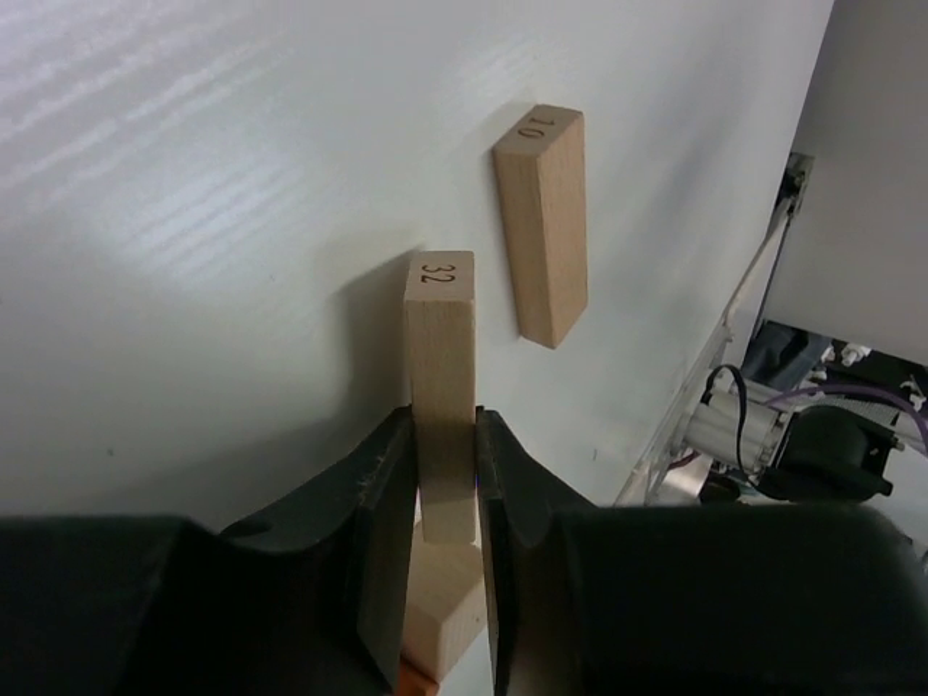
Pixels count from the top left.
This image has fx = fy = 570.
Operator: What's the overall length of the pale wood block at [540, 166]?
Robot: 7.5 centimeters
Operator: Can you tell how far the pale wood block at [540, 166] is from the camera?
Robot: 14.4 centimeters
